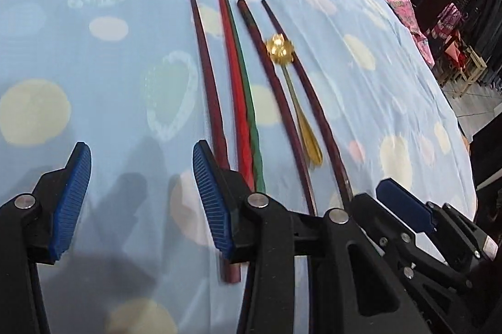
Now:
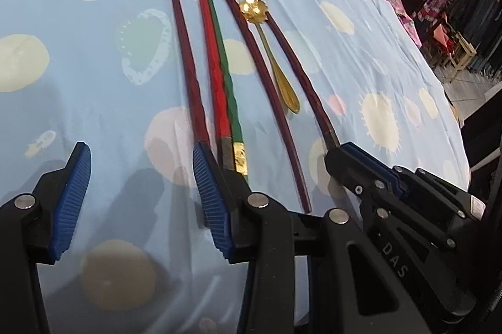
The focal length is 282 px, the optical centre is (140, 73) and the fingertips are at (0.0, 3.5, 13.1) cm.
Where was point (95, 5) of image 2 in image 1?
[117, 46]
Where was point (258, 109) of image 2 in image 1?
[282, 163]
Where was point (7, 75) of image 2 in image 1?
[26, 126]
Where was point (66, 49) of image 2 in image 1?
[88, 99]
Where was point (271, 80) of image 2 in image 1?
[296, 131]
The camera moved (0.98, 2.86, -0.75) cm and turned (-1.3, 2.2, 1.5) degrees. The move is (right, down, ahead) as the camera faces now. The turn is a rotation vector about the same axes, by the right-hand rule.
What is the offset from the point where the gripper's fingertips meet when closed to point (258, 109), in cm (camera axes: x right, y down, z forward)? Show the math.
Match in image 1: (282, 163)
Lens distortion: too large to triangulate
Depth ≈ 17.2 cm
Right of the camera ≈ 7.7 cm
Down from the camera ≈ 2.3 cm
From the fingertips = (right, down, depth) − fingertips = (7.7, 2.3, 17.2) − (0.0, 3.5, 13.1) = (7.7, -1.2, 4.1) cm
Between the fingers? no
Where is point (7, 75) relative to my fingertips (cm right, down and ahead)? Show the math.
Match in image 1: (26, 126)
Lens distortion: too large to triangulate
Depth ≈ 16.1 cm
Right of the camera ≈ -8.3 cm
Down from the camera ≈ 0.1 cm
From the fingertips = (right, down, depth) − fingertips = (-8.3, 0.1, 16.1) − (0.0, 3.5, 13.1) = (-8.3, -3.4, 3.0) cm
Between the fingers? no
